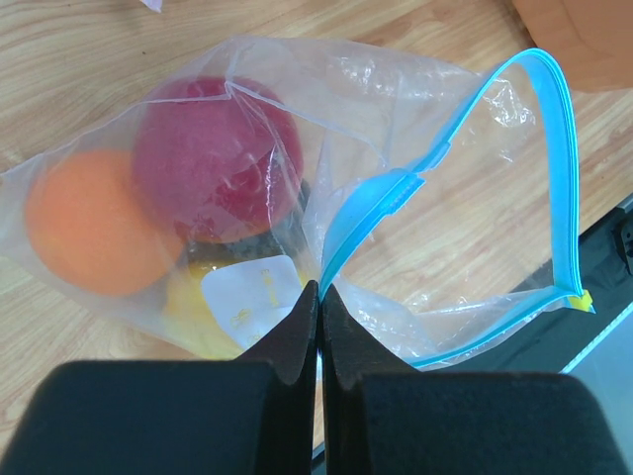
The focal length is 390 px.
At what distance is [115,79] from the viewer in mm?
229

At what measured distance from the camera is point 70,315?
239 mm

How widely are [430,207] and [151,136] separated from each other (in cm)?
22.1

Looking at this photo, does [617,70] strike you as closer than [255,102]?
No

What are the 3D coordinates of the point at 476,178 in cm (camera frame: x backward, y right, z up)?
(-34.3, 13.7, 5.5)

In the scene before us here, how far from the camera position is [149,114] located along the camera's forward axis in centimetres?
23.4

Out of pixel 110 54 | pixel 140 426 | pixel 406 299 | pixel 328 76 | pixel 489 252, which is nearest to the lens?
pixel 140 426

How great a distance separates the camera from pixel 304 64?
0.27 meters

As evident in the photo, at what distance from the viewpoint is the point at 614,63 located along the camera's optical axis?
282mm

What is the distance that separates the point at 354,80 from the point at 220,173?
0.420ft

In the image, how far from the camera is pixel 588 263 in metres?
0.42

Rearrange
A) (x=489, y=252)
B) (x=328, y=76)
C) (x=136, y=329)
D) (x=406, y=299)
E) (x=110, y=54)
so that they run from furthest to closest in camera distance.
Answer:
(x=489, y=252)
(x=406, y=299)
(x=328, y=76)
(x=136, y=329)
(x=110, y=54)

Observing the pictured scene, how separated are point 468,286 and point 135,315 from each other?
281 mm

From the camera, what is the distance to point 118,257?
0.23 meters

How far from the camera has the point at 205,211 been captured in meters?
0.24

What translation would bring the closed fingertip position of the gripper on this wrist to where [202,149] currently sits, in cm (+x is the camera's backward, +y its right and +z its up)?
(-8.5, -7.2, 7.5)

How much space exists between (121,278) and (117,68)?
4.97 inches

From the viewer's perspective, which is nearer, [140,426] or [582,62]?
[140,426]

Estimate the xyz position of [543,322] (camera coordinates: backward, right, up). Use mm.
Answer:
(-401, 231, -86)

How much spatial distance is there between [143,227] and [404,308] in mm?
217

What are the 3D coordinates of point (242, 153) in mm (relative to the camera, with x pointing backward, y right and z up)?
(-241, -50, 54)

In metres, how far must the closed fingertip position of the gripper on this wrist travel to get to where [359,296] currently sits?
0.17

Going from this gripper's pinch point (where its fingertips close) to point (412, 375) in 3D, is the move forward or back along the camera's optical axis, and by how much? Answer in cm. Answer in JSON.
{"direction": "back", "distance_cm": 11.6}

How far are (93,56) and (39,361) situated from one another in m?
0.19

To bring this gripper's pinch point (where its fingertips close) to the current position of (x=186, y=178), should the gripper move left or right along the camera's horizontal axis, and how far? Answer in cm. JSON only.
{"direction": "left", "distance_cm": 8.1}

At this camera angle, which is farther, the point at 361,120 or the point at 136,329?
the point at 361,120

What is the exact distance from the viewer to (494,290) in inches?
14.70
